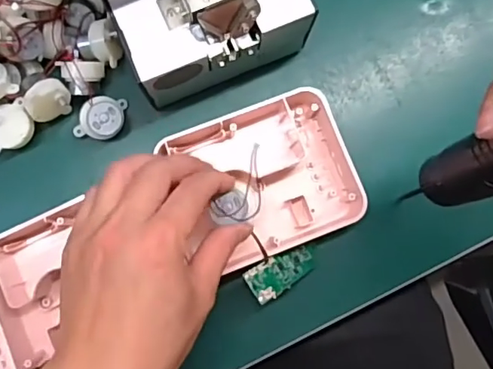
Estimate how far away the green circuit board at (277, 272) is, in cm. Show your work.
Endpoints: (250, 291), (312, 256)
True size ~ 4.9 cm
Apparent size = sqrt((312 - 250)**2 + (291 - 256)**2) = 71 px
Focal length ~ 530 px
Distance = focal length * true size / apparent size = 530 * 4.9 / 71 = 36.6 cm
